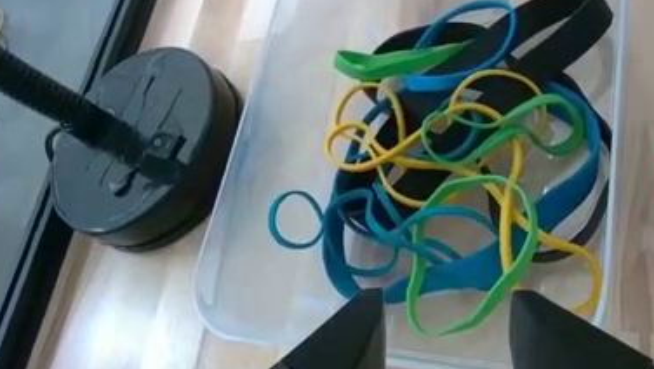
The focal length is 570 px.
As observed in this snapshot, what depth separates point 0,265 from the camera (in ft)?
6.55

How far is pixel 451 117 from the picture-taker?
8.78 inches

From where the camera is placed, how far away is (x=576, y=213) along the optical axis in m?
0.21

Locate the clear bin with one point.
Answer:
(602,107)

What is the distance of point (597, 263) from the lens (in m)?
0.20

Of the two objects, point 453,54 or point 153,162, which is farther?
point 153,162

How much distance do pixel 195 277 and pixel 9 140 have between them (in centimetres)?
227.9

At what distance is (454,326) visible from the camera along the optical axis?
8.22 inches

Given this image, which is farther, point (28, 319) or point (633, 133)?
point (28, 319)

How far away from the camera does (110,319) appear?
0.34 meters

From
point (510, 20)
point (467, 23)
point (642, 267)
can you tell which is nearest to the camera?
point (642, 267)

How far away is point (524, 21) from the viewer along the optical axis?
0.814 feet

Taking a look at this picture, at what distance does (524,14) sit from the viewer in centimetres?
24.9

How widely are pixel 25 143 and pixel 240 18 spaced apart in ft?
6.96

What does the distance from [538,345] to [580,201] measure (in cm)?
14.2

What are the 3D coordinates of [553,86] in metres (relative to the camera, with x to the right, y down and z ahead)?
(0.096, -0.041, 0.229)

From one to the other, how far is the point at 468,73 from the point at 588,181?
6.6cm

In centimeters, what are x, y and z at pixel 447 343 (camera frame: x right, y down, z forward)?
(5.1, 6.7, 22.8)
